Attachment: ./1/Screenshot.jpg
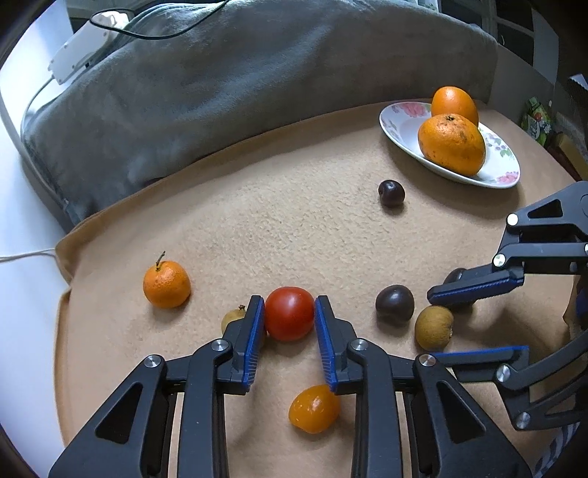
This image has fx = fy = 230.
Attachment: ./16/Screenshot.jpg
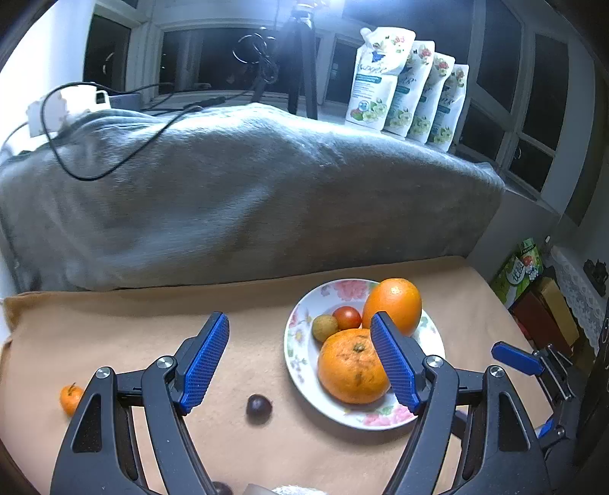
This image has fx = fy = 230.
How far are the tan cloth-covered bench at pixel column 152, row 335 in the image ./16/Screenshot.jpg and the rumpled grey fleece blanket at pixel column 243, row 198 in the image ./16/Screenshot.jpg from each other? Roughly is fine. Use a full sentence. Measured point to point, the tan cloth-covered bench at pixel column 152, row 335 in the image ./16/Screenshot.jpg and the rumpled grey fleece blanket at pixel column 243, row 198 in the image ./16/Screenshot.jpg are 7in apart.
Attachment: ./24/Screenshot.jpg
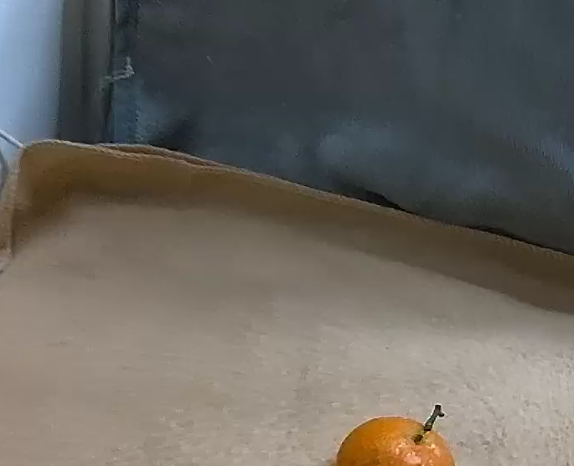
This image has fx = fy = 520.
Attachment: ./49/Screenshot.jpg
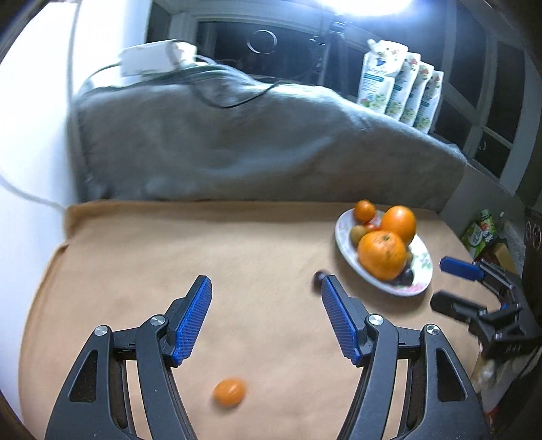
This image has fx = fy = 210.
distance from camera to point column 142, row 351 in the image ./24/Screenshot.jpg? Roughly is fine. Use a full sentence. The distance between the lens and point column 142, row 351 in the image ./24/Screenshot.jpg is 7in.
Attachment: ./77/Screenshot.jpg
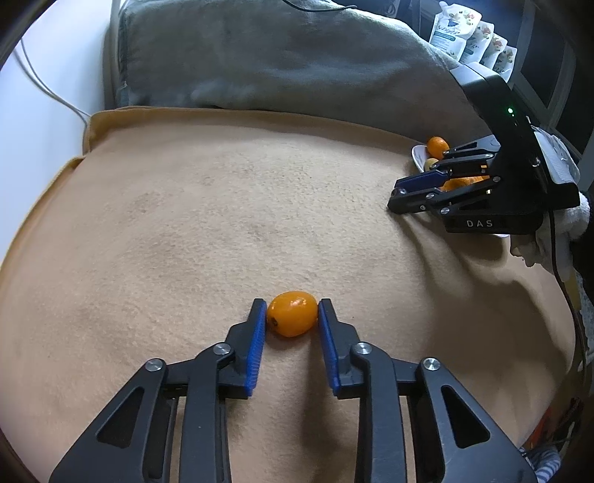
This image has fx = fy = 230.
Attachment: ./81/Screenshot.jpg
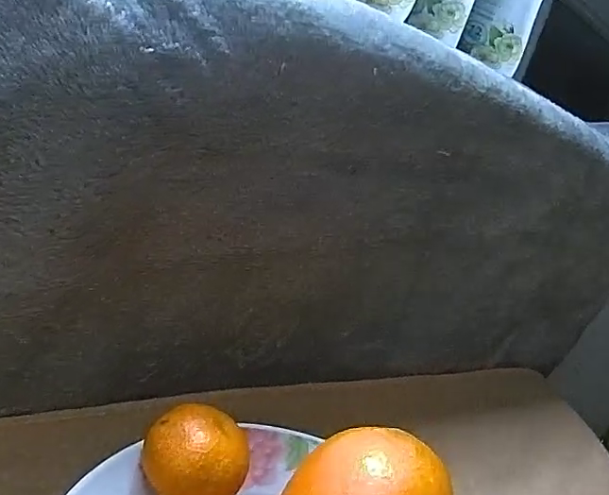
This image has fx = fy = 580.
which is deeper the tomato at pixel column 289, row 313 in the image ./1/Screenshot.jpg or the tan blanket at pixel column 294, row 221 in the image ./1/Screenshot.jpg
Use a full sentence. Between the tomato at pixel column 289, row 313 in the image ./1/Screenshot.jpg and the tan blanket at pixel column 294, row 221 in the image ./1/Screenshot.jpg, the more distant from the lens is the tan blanket.
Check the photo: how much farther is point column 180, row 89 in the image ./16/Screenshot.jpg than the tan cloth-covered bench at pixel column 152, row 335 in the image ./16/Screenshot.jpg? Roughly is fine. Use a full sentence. The depth offset of point column 180, row 89 in the image ./16/Screenshot.jpg relative to the tan cloth-covered bench at pixel column 152, row 335 in the image ./16/Screenshot.jpg is 21in.
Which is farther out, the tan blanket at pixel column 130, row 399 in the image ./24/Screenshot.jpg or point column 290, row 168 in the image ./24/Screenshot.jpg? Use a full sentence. From the camera's viewpoint, the farther of the tan blanket at pixel column 130, row 399 in the image ./24/Screenshot.jpg and point column 290, row 168 in the image ./24/Screenshot.jpg is point column 290, row 168 in the image ./24/Screenshot.jpg.
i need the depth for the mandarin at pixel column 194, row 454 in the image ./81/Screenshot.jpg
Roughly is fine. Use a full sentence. In camera coordinates, the mandarin at pixel column 194, row 454 in the image ./81/Screenshot.jpg has a depth of 7in.
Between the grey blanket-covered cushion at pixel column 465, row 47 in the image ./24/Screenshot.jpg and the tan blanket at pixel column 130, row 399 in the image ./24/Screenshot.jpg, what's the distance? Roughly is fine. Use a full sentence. The distance of the grey blanket-covered cushion at pixel column 465, row 47 in the image ./24/Screenshot.jpg from the tan blanket at pixel column 130, row 399 in the image ./24/Screenshot.jpg is about 8in.
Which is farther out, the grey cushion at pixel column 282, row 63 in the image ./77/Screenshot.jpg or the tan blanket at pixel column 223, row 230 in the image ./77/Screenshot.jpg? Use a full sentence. As for the grey cushion at pixel column 282, row 63 in the image ./77/Screenshot.jpg and the tan blanket at pixel column 223, row 230 in the image ./77/Screenshot.jpg, the farther away is the grey cushion.
